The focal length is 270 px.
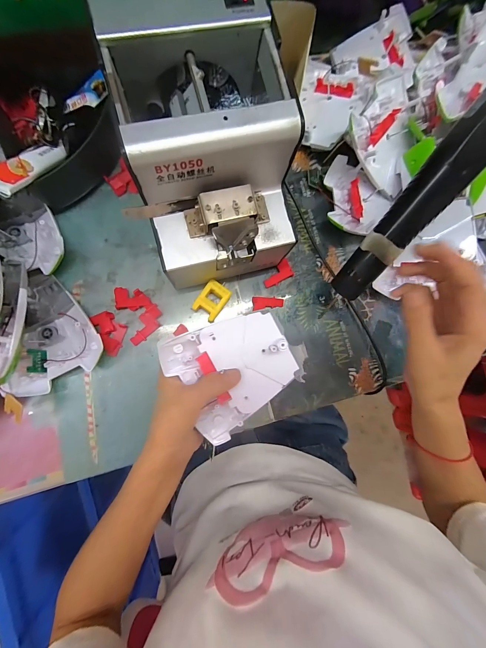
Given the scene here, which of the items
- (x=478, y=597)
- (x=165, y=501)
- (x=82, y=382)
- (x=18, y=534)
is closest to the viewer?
(x=478, y=597)

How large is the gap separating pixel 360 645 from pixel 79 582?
24.6 centimetres

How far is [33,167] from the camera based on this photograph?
242mm

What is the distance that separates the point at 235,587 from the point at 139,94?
1.281ft

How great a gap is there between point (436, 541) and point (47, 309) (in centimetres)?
41.9

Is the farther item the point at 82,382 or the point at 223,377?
the point at 82,382

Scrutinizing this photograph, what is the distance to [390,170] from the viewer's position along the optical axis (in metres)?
0.32

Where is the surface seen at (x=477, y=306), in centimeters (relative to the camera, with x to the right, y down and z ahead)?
(17.3, -1.3, 19.7)

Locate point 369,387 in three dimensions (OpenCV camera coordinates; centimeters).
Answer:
(15.6, 7.9, 32.8)

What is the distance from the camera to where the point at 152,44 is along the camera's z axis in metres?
0.19

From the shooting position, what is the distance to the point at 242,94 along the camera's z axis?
242 mm

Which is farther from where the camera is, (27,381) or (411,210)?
(27,381)

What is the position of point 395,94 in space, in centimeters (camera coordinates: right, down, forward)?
(17.1, -25.7, 29.9)

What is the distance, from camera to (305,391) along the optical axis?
31.7cm

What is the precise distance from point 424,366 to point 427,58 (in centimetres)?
33.9

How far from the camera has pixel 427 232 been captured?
298 mm

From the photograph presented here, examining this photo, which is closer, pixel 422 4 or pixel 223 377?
pixel 223 377

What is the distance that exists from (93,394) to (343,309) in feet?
1.00

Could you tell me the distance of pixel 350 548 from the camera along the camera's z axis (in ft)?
0.69

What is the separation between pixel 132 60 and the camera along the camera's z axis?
0.19 metres

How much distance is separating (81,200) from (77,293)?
10.8 centimetres

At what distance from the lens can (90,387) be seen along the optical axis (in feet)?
0.95

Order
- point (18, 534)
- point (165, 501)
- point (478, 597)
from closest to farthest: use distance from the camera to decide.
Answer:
point (478, 597) → point (165, 501) → point (18, 534)
